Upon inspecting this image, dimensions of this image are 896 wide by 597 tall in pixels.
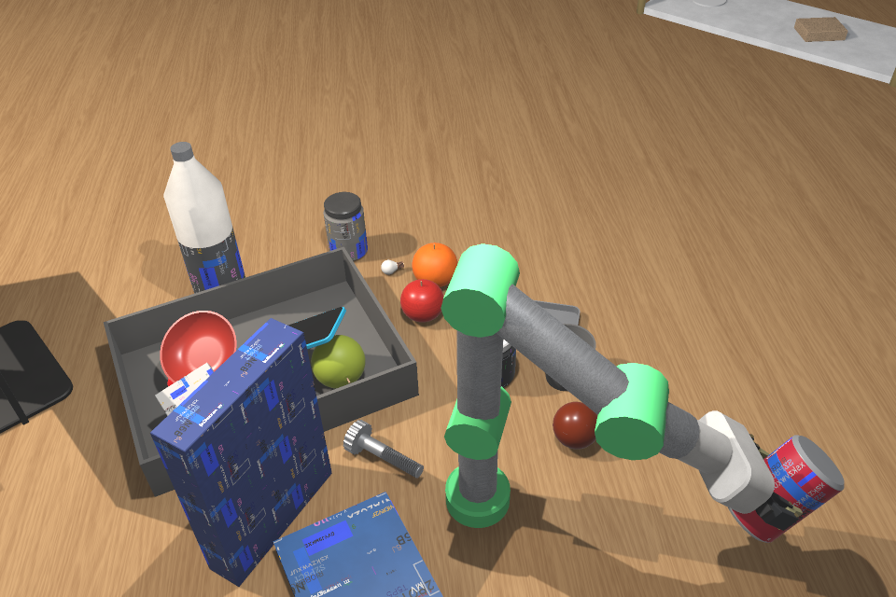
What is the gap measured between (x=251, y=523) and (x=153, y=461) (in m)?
0.18

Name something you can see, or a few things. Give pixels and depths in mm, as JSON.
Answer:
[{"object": "bowl", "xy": [196, 343], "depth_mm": 1244}, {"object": "bulb", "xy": [391, 266], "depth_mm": 1434}]

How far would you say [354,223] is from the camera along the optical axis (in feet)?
4.66

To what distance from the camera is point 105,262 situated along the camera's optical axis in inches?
58.69

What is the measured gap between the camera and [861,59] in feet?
6.45

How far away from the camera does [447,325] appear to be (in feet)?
4.44

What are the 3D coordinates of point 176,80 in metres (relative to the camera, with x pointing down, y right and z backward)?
(-0.533, -0.663, -1.992)

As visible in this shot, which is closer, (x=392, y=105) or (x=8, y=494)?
(x=8, y=494)

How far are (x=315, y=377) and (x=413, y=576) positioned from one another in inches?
13.90

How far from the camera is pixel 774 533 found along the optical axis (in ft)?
2.97

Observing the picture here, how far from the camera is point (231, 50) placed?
2103 millimetres

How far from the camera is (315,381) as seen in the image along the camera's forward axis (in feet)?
4.15

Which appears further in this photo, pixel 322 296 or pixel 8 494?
pixel 322 296

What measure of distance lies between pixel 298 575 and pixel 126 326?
0.52 meters

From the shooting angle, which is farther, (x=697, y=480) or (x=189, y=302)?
(x=189, y=302)

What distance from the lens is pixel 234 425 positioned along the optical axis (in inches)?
35.07

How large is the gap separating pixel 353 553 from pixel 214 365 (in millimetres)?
377

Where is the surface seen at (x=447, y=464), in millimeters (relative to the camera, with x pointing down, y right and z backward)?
(234, -1, -1151)
